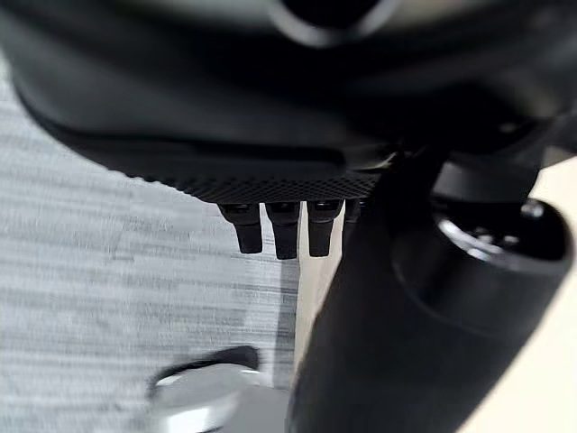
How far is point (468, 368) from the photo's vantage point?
0.07m

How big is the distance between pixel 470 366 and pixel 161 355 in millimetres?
612

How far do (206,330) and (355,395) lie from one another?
55.9 cm

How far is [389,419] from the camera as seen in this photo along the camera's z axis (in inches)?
3.22

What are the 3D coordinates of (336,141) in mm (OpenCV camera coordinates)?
(8, -19, 62)

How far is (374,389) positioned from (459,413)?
0.078 feet

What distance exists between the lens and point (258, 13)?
0.132ft

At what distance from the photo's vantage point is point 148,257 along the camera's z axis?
575mm

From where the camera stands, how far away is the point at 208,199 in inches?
3.77

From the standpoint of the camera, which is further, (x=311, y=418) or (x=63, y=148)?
(x=63, y=148)

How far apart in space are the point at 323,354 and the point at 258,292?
0.55 meters

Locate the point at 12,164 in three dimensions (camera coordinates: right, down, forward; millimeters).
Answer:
(-584, -126, 544)

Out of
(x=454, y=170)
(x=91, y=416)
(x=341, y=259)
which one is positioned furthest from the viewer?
(x=91, y=416)

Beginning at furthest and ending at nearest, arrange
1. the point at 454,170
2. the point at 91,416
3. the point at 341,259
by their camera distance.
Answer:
1. the point at 91,416
2. the point at 341,259
3. the point at 454,170

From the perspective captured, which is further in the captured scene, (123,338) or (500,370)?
(123,338)

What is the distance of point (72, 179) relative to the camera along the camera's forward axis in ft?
1.87

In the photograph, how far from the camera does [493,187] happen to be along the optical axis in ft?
0.21

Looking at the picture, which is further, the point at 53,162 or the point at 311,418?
the point at 53,162

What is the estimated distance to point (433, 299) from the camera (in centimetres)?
6.3

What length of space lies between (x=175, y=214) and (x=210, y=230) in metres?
0.08

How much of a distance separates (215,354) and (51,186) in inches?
18.93

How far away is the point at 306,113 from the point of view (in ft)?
0.18

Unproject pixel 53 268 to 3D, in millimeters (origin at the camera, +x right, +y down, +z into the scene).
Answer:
(-480, 80, 527)
